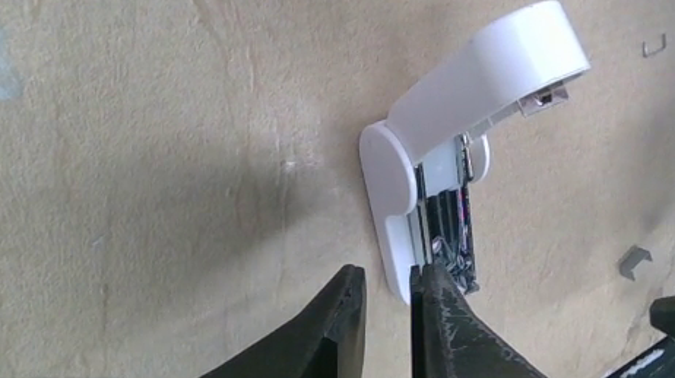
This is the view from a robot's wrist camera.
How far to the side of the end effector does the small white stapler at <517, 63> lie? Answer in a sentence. For the fingers to line up with the small white stapler at <517, 63>, the hand should shift 0.024 metres to the right.
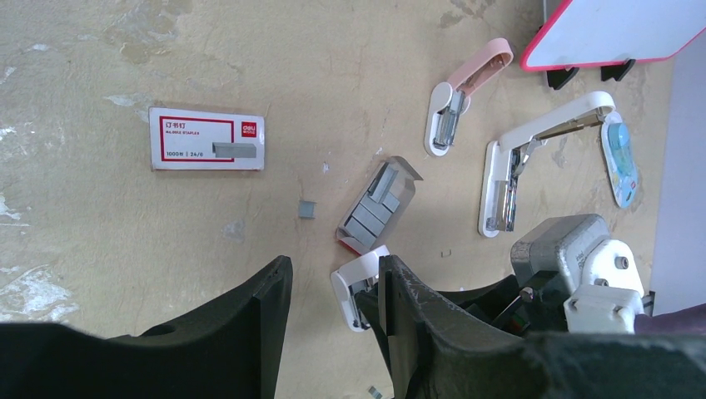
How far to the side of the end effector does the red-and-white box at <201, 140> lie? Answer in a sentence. For the fingers to line up with the red-and-white box at <201, 140>, the hand should shift 0.090 metres to the left.
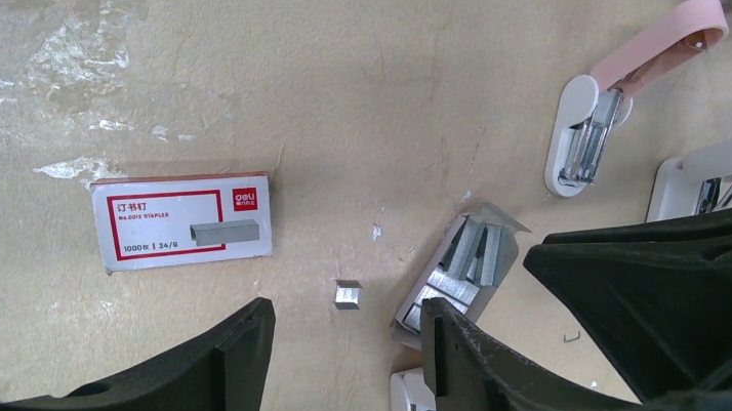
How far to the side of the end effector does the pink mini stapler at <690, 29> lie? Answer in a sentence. For the fingers to line up with the pink mini stapler at <690, 29>, the hand should shift 0.141 metres to the right.
